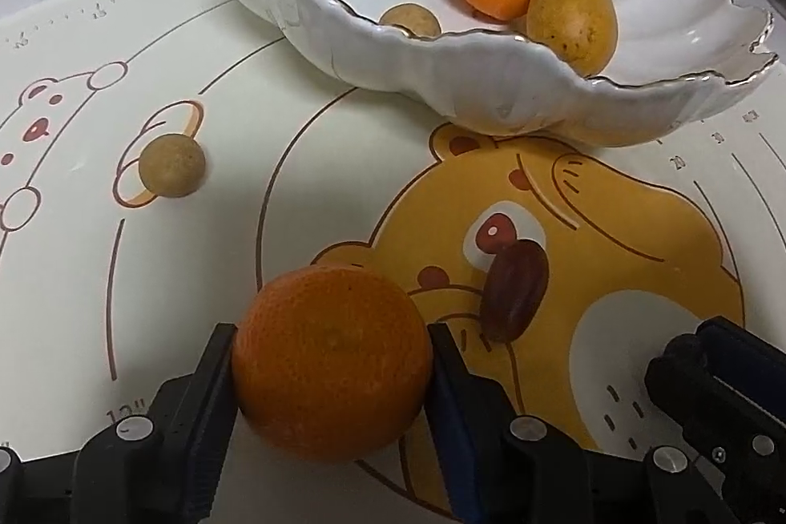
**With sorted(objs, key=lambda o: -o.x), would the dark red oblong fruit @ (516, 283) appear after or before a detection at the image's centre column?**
Before

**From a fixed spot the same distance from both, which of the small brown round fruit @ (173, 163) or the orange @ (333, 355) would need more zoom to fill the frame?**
The small brown round fruit

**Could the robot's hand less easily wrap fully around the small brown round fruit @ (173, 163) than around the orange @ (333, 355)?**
No

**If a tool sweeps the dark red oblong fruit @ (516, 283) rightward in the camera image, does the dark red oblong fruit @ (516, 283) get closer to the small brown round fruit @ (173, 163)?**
No

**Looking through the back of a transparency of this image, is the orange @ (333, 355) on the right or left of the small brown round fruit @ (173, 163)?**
Left

